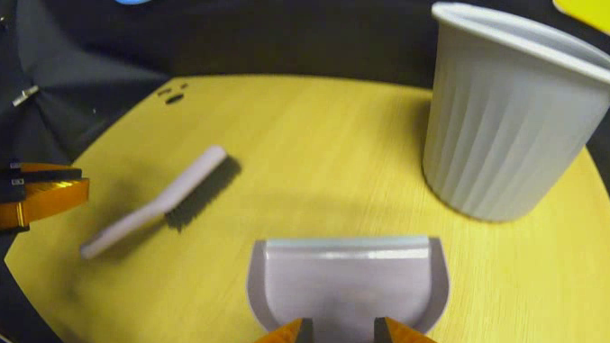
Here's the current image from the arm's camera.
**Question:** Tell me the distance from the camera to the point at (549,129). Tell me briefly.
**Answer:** Roughly 17cm from the viewpoint.

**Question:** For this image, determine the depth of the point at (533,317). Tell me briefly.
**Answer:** The point at (533,317) sits about 20cm away.

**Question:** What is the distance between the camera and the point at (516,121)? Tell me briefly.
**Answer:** It's about 19cm away.

